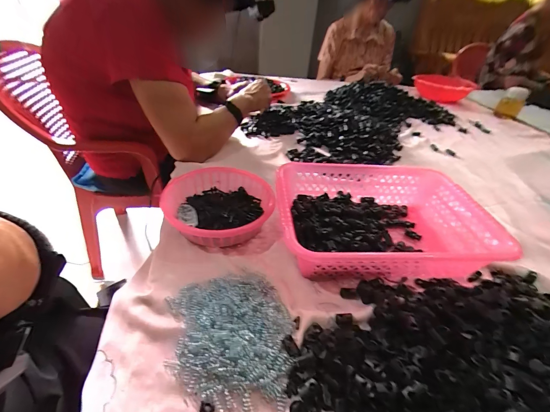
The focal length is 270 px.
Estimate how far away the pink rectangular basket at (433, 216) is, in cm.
42.4
